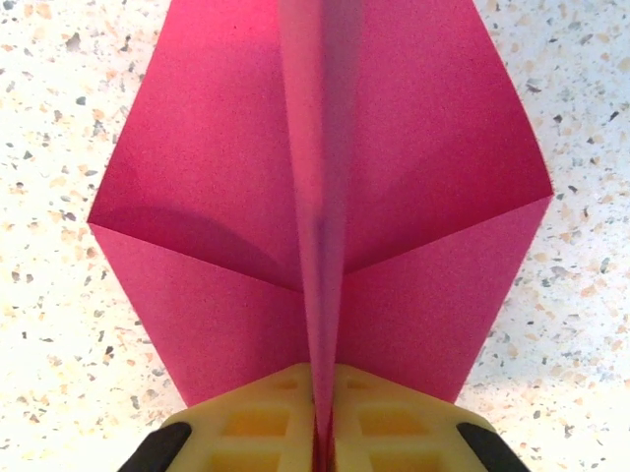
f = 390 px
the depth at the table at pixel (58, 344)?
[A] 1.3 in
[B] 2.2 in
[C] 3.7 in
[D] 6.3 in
C
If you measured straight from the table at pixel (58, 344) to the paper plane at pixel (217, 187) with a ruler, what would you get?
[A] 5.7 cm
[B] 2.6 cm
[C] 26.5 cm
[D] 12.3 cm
A
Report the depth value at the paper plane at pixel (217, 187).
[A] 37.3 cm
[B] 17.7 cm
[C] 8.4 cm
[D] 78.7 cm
C
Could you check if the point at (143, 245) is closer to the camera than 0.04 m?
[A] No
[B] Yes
A
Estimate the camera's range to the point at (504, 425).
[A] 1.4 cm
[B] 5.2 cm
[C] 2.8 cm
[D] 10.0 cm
D
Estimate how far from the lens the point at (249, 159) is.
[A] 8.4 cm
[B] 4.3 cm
A
